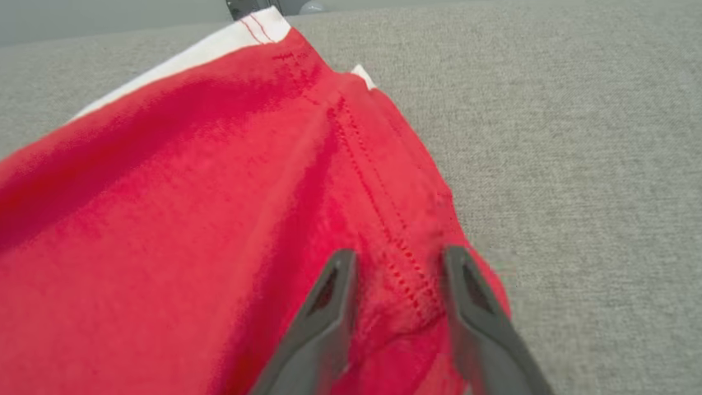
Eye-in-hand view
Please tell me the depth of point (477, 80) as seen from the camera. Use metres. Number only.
0.176
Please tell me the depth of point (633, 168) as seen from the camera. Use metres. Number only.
0.139
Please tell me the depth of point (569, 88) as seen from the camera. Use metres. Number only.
0.166
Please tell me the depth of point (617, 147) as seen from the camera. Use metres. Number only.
0.145
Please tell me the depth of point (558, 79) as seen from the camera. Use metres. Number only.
0.171
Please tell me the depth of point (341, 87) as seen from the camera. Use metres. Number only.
0.164
